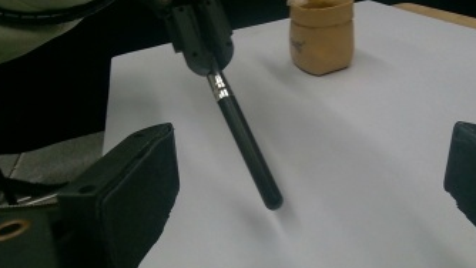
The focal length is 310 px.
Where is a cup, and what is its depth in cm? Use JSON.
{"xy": [322, 40], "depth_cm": 34.4}
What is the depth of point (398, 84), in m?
0.33
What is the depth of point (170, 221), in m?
0.21
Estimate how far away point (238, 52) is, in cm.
45.9
